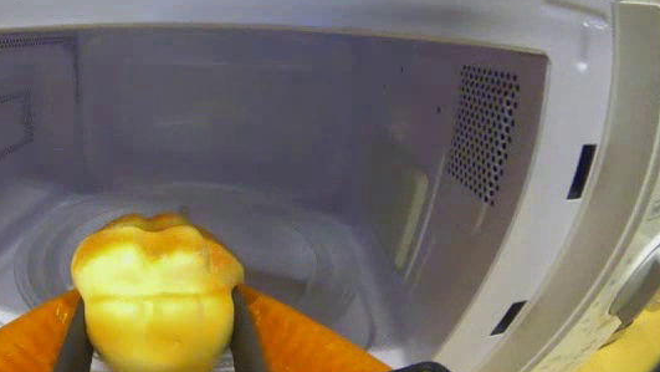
depth of the spot at column 148, row 278
Give it in cm. No need to be exact. Number only.

12

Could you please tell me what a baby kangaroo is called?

A baby kangaroo is called a joey.

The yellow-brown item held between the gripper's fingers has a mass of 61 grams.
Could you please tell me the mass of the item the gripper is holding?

The item the gripper is holding has a mass of 61 grams.

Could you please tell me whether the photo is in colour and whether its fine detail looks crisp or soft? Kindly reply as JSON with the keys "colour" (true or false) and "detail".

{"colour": true, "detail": "soft"}

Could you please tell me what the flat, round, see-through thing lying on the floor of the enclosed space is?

It is a glass turntable plate.

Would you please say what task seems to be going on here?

The gripper seems to be putting a bread-like item into a microwave or taking it out.

